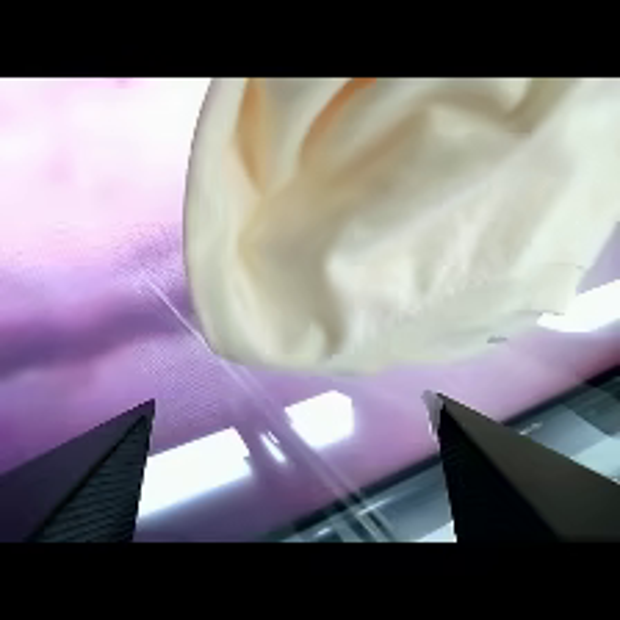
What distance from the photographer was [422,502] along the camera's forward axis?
38.1cm

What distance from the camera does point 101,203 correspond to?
0.729 ft

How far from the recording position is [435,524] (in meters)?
0.395

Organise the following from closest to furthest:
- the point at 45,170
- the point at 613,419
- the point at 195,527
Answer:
the point at 45,170 → the point at 195,527 → the point at 613,419

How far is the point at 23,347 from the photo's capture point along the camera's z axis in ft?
0.757

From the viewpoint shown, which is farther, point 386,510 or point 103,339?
point 386,510

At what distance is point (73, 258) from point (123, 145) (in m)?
0.042

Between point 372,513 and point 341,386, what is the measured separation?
9.4 centimetres

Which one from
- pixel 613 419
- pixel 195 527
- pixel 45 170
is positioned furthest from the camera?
pixel 613 419

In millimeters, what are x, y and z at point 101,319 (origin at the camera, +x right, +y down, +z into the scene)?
(-68, 0, 240)

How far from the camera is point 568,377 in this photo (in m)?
0.398

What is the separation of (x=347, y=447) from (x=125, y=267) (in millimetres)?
153

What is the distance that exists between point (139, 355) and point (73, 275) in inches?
1.66

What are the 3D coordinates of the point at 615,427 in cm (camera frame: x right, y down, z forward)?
(22.1, 7.2, 44.8)

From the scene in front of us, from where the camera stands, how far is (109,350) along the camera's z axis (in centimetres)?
24.6

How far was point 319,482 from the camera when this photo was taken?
0.334m

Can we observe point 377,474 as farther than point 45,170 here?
Yes

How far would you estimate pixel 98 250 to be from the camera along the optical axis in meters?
0.228

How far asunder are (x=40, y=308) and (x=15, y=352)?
0.060 feet

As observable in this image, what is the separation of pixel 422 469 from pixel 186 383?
6.39 inches

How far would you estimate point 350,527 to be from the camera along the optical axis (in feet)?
1.177

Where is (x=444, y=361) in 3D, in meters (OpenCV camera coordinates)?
(0.079, 0.021, 0.338)

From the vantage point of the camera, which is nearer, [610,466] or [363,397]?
[363,397]
